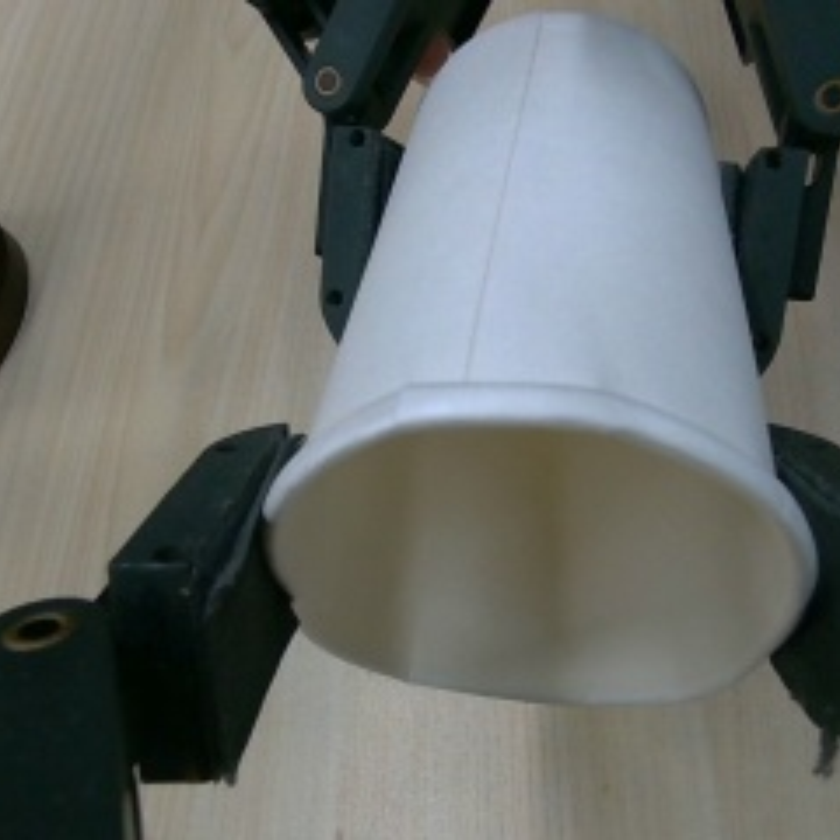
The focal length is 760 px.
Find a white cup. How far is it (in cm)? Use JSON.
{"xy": [540, 540], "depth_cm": 7.5}
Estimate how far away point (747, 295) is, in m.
0.118
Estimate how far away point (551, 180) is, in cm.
8.1
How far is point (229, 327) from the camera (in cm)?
23.8
